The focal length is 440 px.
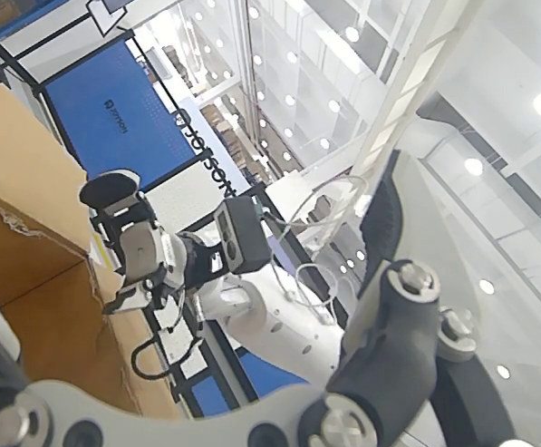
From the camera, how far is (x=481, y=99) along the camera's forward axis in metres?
5.24

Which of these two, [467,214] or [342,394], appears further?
[467,214]

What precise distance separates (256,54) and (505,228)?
13.696 ft

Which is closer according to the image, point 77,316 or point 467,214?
point 77,316

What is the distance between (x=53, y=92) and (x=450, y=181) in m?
5.19

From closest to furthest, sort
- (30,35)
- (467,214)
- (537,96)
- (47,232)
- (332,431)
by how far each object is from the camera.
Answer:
(332,431) < (47,232) < (30,35) < (537,96) < (467,214)

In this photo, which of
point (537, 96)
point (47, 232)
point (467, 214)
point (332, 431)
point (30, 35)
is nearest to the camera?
point (332, 431)

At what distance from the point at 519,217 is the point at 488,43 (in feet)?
7.23

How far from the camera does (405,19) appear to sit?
4800 millimetres

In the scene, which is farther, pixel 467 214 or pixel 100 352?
pixel 467 214

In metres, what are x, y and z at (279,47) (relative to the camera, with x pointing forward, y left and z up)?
(6.447, -0.184, 2.656)

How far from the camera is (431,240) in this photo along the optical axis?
10.8 cm

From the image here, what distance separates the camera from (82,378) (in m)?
0.50

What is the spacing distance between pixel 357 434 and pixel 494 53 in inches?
215.03

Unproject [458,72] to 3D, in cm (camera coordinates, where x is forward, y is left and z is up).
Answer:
(525.7, -218.3, 174.9)

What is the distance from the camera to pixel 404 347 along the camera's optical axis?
0.286 ft

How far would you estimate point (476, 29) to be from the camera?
4531mm

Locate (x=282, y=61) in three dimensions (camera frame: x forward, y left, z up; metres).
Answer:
(6.643, -0.224, 2.507)

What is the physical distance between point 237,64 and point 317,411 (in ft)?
24.77

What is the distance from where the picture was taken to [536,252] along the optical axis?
588.7 centimetres

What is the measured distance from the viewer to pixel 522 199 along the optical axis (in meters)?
5.66

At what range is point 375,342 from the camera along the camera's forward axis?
8.8 centimetres

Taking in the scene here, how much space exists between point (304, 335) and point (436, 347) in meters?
0.53
